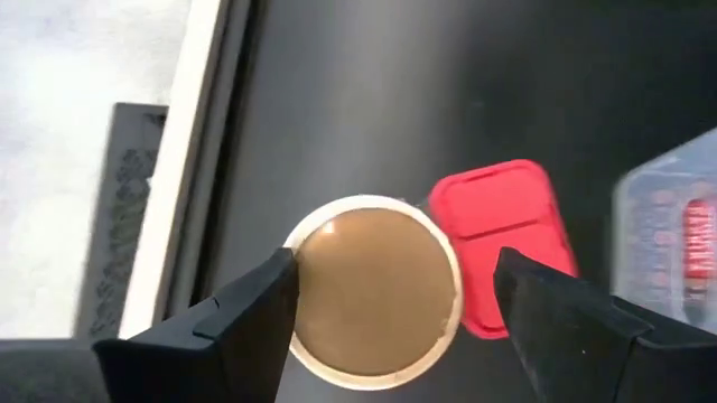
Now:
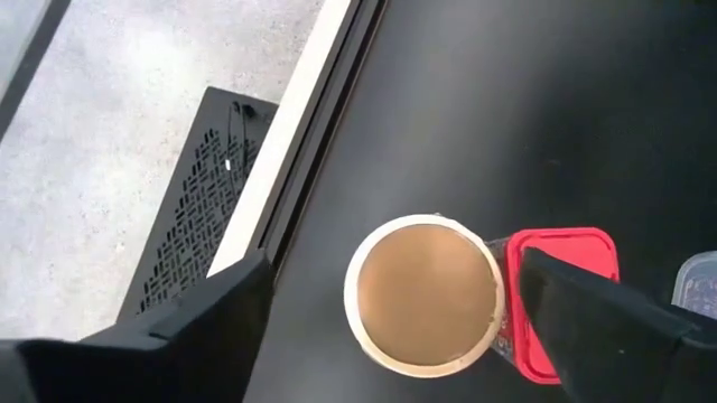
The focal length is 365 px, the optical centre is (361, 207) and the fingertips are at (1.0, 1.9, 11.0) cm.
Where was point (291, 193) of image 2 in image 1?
[200, 197]
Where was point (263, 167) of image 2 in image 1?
[164, 172]
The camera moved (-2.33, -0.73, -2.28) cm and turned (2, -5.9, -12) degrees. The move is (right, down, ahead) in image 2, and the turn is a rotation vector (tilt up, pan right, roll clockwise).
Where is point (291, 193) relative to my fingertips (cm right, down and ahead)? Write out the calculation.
Match in image 1: (200, 197)
Lens distortion: small
With the camera's turn undone = (200, 197) rotated by (-2, 5.9, 12) degrees = (247, 182)
Shift in x = 247 − 291 = -44 px
Pixels from centre = 247 − 361 = -114 px
Depth = (focal length × move right − pixels from centre × move ahead) / shift = (365 × (-2.33) − (-114) × (-2.28)) / (-44) = (-850.45 − 259.92) / (-44) = -1110.37 / (-44) = 25.2 cm
Right of the camera = (x − centre x) × depth / focal length = (291 − 361) × 25.2 / 365 = -4.8 cm
Down from the camera = (y − centre y) × depth / focal length = (193 − 207) × 25.2 / 365 = -1.0 cm
Offset = (right, down, depth) − fingertips = (-4.8, -1.0, 25.2) − (1.0, 1.9, 11.0) = (-5.8, -2.9, 14.2) cm
Between the fingers? no
